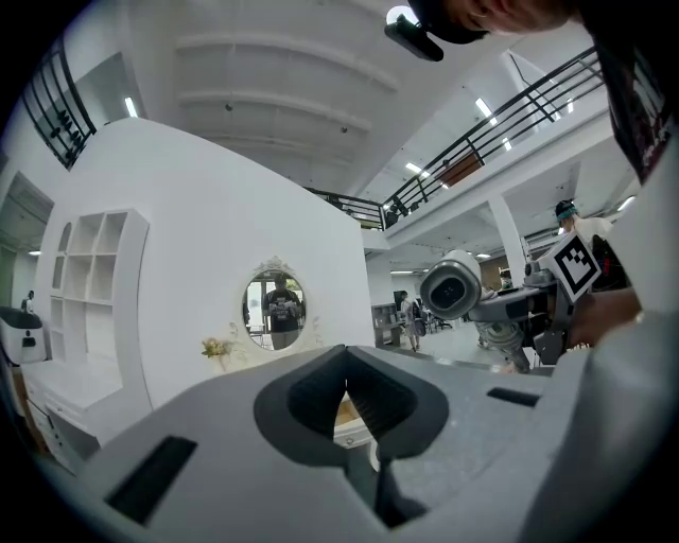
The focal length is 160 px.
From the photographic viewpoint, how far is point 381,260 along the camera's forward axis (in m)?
4.42

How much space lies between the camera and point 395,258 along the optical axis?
4638 millimetres

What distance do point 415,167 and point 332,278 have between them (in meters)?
5.35

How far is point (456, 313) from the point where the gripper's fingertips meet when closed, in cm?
13.8

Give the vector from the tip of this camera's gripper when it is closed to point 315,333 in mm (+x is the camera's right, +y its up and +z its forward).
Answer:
(-198, -417, 1013)

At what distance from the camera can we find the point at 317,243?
1.30 m

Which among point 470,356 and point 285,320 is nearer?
point 285,320

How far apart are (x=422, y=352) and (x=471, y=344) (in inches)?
51.26

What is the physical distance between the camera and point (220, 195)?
3.386 ft

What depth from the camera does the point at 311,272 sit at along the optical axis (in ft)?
4.01

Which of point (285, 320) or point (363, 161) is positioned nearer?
point (285, 320)

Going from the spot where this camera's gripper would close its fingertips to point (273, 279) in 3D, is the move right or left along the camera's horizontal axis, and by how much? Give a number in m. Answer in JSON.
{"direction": "left", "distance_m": 0.501}

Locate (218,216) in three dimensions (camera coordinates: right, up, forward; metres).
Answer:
(-0.929, 0.399, 1.000)

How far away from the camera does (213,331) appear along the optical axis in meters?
0.83

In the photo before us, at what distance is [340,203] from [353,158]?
239.8 cm

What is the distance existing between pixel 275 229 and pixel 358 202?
9.882 feet

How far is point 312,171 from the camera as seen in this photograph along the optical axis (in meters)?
4.94

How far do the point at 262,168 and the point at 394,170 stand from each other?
16.625 ft

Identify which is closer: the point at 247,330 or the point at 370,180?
the point at 247,330

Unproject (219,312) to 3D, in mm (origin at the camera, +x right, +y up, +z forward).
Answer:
(-799, -279, 880)

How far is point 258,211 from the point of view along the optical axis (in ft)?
3.74

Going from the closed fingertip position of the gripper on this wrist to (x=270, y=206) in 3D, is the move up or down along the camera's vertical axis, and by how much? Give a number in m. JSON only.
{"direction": "up", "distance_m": 0.572}

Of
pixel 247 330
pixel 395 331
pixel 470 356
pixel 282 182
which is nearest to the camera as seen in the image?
pixel 247 330

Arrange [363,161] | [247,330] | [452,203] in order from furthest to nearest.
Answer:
[363,161] > [452,203] > [247,330]

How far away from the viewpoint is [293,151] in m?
4.13

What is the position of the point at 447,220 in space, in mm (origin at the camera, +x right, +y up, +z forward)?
(1833, 865, 2426)

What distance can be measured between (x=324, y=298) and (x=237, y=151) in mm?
5443
